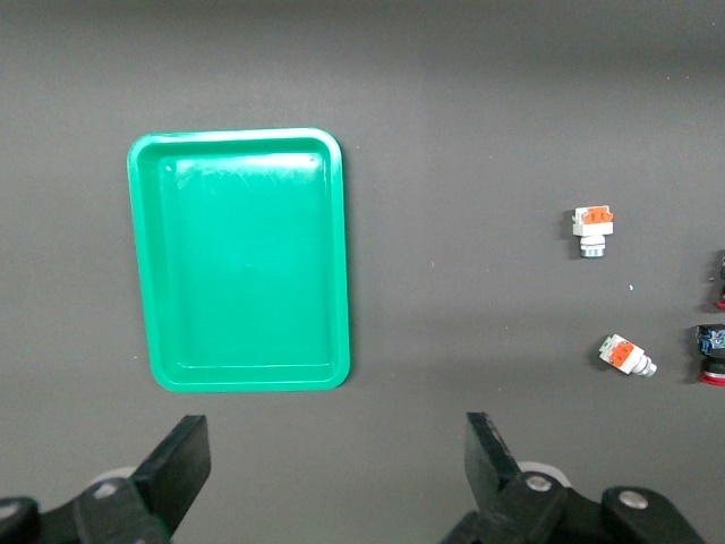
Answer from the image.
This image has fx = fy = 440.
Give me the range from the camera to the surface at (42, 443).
63.0 centimetres.
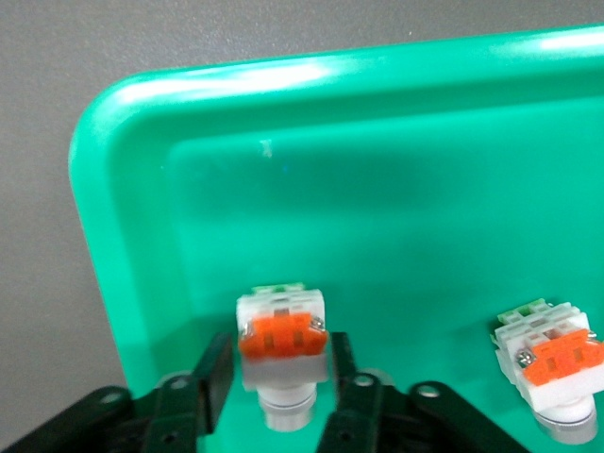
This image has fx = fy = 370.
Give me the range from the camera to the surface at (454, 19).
14.5 centimetres.
